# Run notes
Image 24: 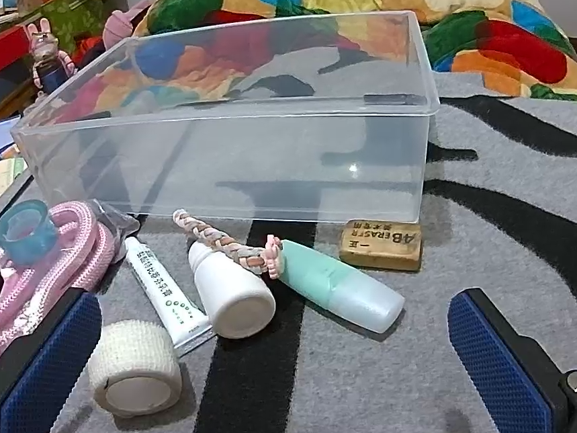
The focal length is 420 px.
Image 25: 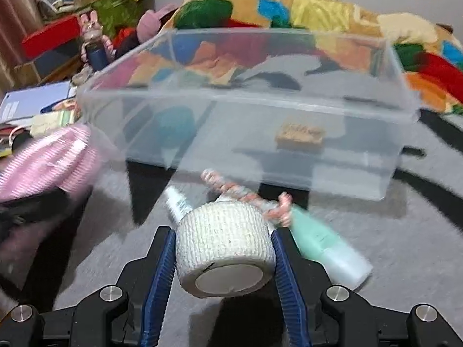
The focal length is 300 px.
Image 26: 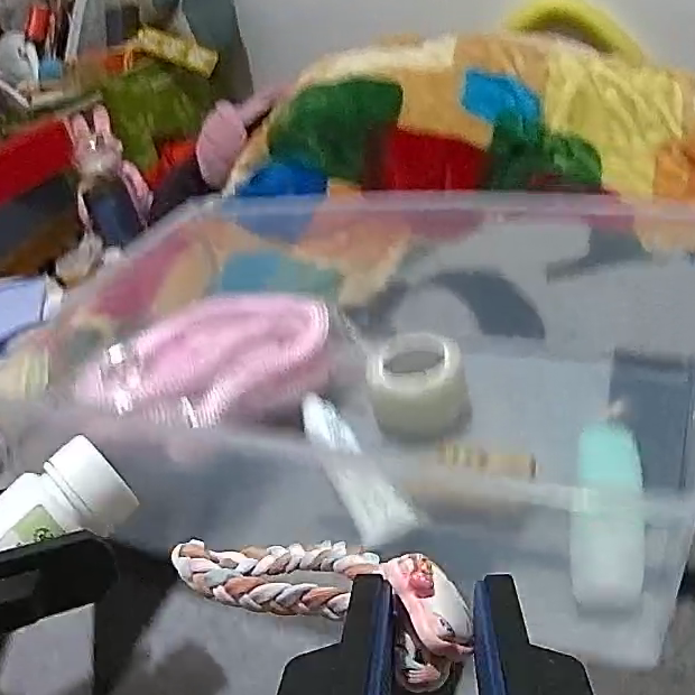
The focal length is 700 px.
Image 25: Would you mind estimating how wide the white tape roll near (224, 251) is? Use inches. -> 1.3 inches
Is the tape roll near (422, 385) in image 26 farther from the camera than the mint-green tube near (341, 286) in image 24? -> yes
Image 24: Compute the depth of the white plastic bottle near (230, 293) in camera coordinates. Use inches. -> 6.5 inches
